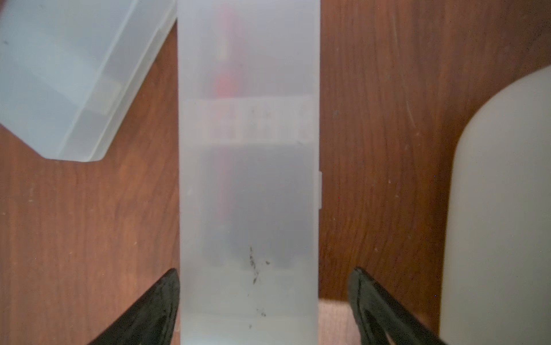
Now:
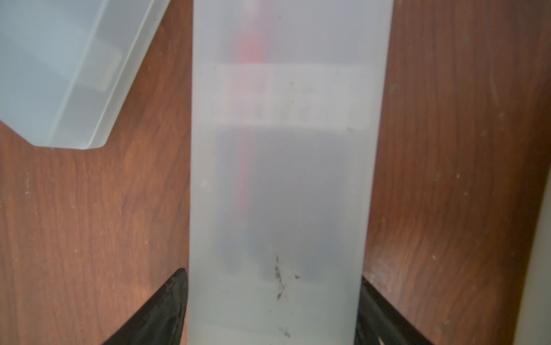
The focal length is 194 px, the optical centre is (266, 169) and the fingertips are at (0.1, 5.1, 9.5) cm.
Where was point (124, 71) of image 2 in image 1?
[123, 98]
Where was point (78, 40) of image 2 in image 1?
[89, 76]
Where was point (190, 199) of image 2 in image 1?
[179, 205]
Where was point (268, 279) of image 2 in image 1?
[246, 268]
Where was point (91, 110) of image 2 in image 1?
[93, 130]
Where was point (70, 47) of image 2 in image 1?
[82, 81]
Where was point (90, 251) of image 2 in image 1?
[84, 252]
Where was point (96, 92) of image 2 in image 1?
[99, 115]
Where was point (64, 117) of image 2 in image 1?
[72, 136]
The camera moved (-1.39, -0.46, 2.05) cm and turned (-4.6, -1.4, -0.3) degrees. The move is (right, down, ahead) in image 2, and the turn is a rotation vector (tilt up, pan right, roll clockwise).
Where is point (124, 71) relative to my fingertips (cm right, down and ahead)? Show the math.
Same point in image 1: (123, 98)
Lens distortion: small, but non-square pixels can throw off triangulation
Depth ≈ 9.3 cm
Right of the camera ≈ -6.8 cm
Down from the camera ≈ -4.4 cm
Offset = (right, down, depth) − fingertips = (-6.8, -4.4, 9.3) − (0.1, 5.1, 9.5) = (-6.9, -9.5, -0.2) cm
Between the fingers? no
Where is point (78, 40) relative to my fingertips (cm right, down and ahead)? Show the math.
Same point in image 1: (89, 76)
Lens distortion: small
Without the rotation = (89, 76) rotated by (4.6, 1.4, 0.3) degrees = (91, 57)
Shift in y = 57 − 40 = 17 px
Pixels from centre = 57 − 169 = -112 px
Depth = (focal length × move down − pixels from centre × move ahead) ÷ shift = (194 × (-0.46) − (-112) × 2.05) ÷ 17 = (-89.24 − (-229.6)) ÷ 17 = 140.36 ÷ 17 = 8.3 cm
Right of the camera ≈ -8.1 cm
Down from the camera ≈ -5.2 cm
Offset = (right, down, depth) − fingertips = (-8.1, -5.2, 8.3) − (0.1, 5.1, 9.5) = (-8.2, -10.3, -1.2) cm
Between the fingers? no
